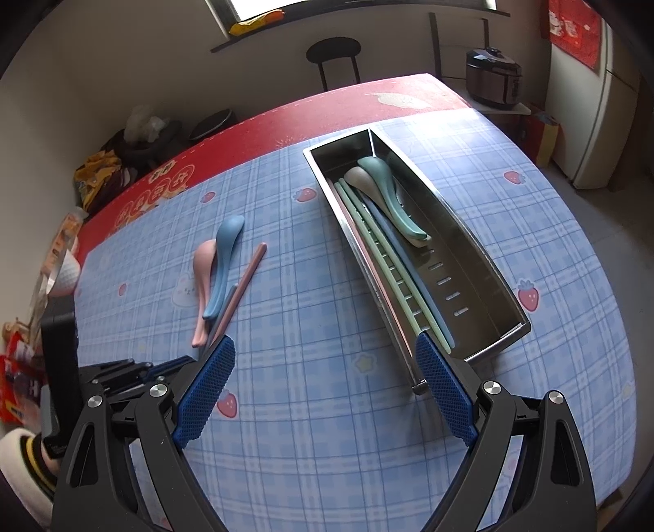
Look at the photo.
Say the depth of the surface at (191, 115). ~97.6 centimetres
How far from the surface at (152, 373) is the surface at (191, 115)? ~129.7 centimetres
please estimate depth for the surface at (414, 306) ~19.9 centimetres
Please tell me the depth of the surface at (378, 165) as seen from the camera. ~25.4 centimetres
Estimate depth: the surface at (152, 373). ~17.7 centimetres
